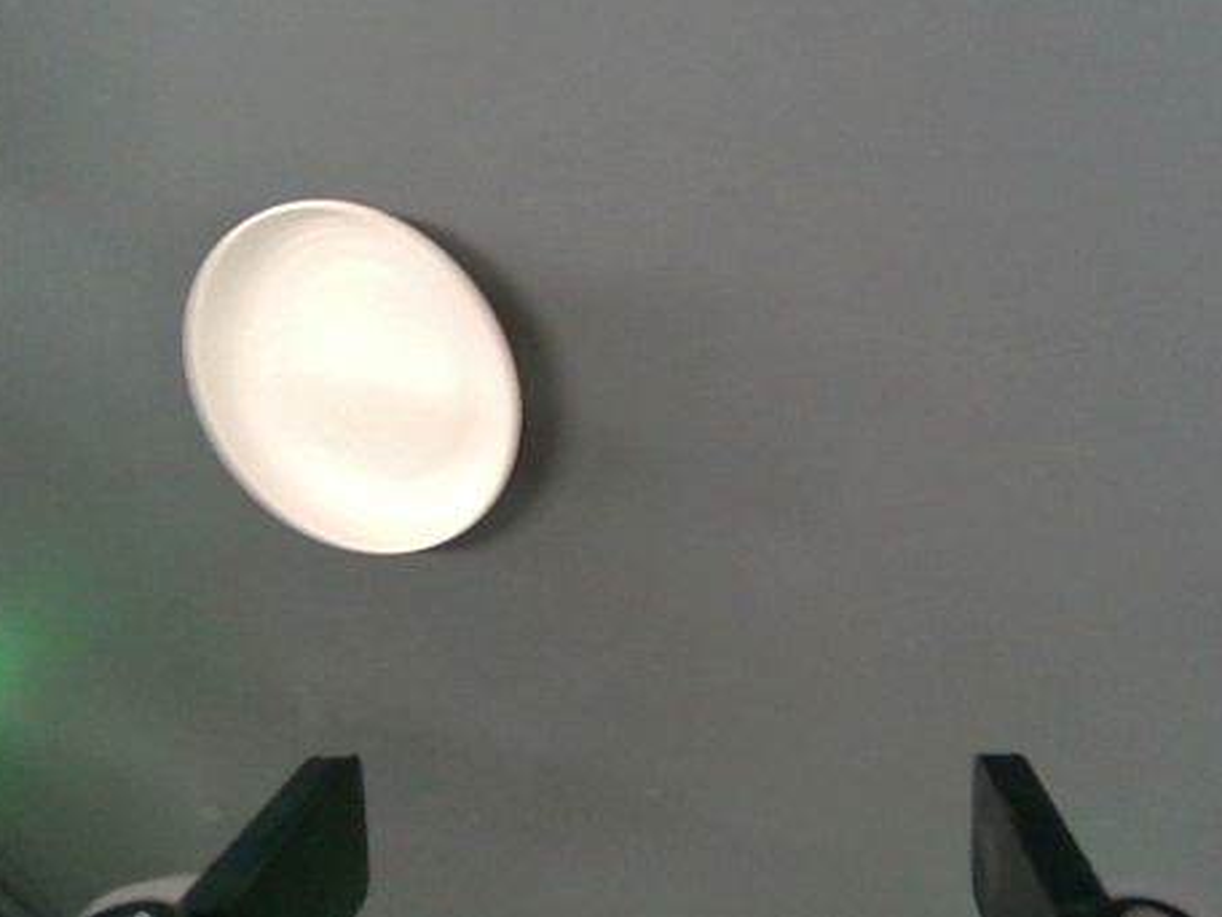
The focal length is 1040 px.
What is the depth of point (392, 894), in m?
0.72
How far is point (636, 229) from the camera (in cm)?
51.1
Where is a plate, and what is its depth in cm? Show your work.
Location: (349, 360)
Edges: (219, 244), (486, 511)
Size in the image = sqrt((486 - 219)^2 + (511 - 244)^2) = 378 px
Real size: about 19.8 cm
Distance from the camera = focal length * real size / size in the image = 1040 * 19.8 / 378 = 54.5 cm
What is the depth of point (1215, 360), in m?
0.46
